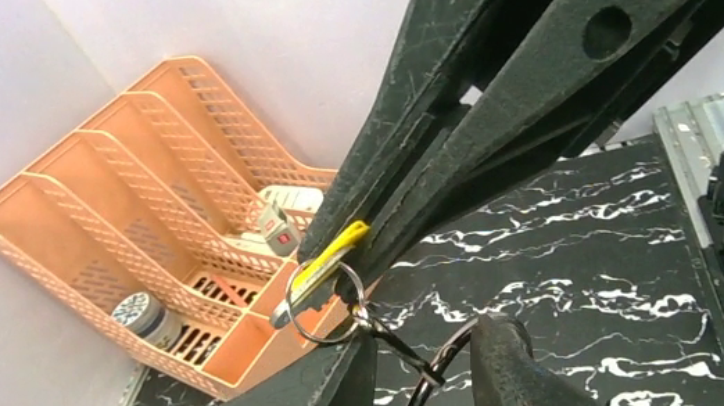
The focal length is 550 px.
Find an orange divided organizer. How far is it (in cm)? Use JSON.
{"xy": [140, 203], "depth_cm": 73.9}
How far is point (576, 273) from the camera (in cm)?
60.9
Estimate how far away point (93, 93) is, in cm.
76.3
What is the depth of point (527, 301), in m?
0.607
